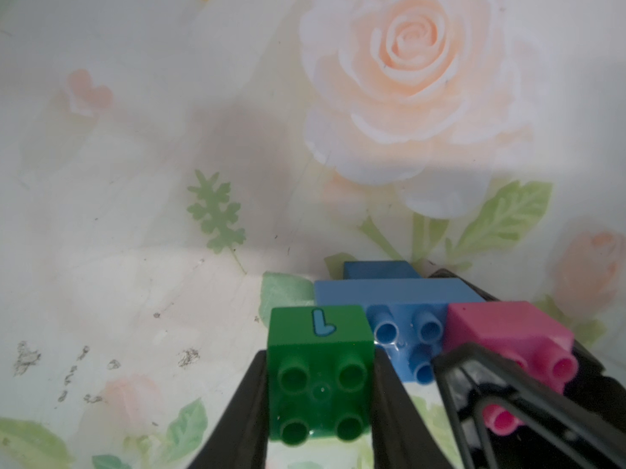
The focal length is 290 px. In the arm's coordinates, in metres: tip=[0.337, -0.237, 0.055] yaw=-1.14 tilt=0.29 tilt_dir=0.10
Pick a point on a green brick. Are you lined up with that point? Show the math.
Green brick: at (321, 382)
Where the gripper would land: (323, 367)
Error right in the picture ~ -0.002 m
Error up in the picture ~ 0.005 m (measured parallel to the ground, though from here the point appears below the landing spot)
Picture right, in the arm's axes = (cos(yaw), sin(yaw)) = (cos(-1.14), sin(-1.14)) = (0.418, -0.909)
Picture up, in the arm's axes = (-sin(yaw), cos(yaw)) = (0.909, 0.418)
Move = error right * picture right + error up * picture up = -0.002 * (0.418, -0.909) + 0.005 * (0.909, 0.418) = (0.004, 0.004) m
Goal = tip + move = (0.337, -0.237) + (0.004, 0.004) = (0.341, -0.233) m
Distance to move = sqrt(0.004**2 + 0.004**2) = 0.006 m
Lined up (within 0.02 m)? 0.006 < 0.02, so yes
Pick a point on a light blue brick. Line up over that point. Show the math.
Light blue brick: at (400, 295)
Where the gripper would land: (323, 367)
Error right in the picture ~ 0.032 m
Error up in the picture ~ 0.013 m
Picture right, in the arm's axes = (cos(yaw), sin(yaw)) = (cos(-1.14), sin(-1.14)) = (0.418, -0.909)
Picture up, in the arm's axes = (-sin(yaw), cos(yaw)) = (0.909, 0.418)
Move = error right * picture right + error up * picture up = 0.032 * (0.418, -0.909) + 0.013 * (0.909, 0.418) = (0.025, -0.024) m
Goal = tip + move = (0.337, -0.237) + (0.025, -0.024) = (0.362, -0.261) m
Distance to move = sqrt(0.025**2 + (-0.024)**2) = 0.035 m
Already lined up (within 0.02 m)? 0.035 >= 0.02, so no
